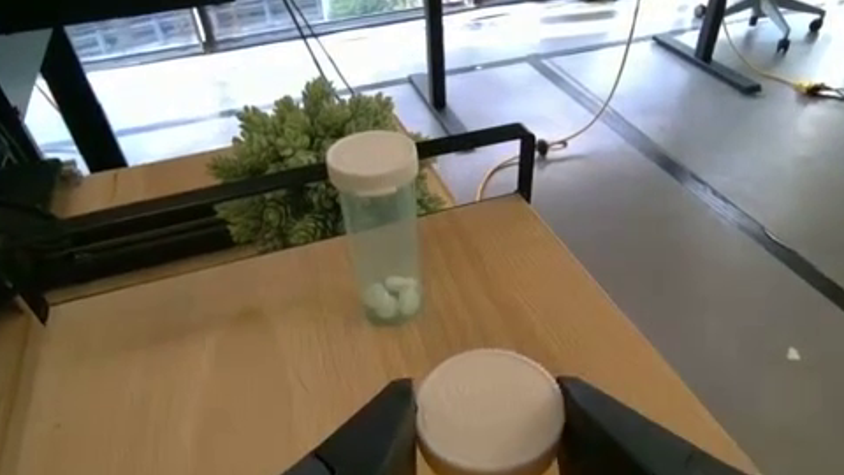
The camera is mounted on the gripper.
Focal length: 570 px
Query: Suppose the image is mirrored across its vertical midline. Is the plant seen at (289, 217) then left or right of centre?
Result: right
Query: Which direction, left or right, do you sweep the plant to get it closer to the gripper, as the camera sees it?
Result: right
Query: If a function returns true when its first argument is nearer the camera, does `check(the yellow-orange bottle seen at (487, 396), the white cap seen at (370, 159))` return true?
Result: yes
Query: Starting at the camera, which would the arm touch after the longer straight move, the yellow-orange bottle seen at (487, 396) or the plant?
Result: the plant
